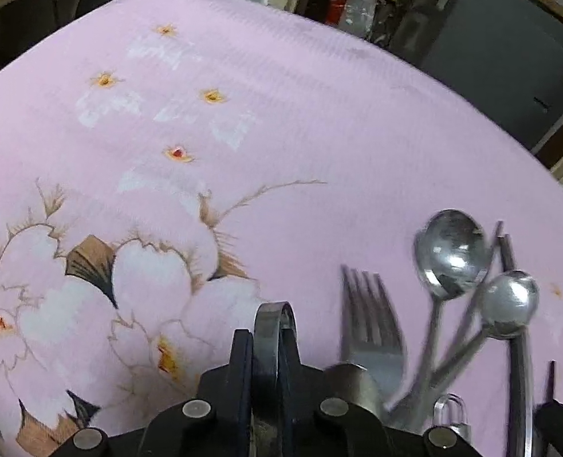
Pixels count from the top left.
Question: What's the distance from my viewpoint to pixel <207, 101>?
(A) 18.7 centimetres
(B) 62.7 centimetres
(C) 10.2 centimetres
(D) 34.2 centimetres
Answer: A

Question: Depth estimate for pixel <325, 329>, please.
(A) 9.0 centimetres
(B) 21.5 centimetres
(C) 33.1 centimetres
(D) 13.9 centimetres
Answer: D

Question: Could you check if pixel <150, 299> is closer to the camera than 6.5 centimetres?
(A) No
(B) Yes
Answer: A

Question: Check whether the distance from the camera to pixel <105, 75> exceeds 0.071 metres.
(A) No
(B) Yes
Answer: B

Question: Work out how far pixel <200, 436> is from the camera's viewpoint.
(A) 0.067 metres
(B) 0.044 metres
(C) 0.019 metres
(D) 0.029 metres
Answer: A

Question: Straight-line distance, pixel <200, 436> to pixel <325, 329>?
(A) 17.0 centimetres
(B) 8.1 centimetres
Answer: B

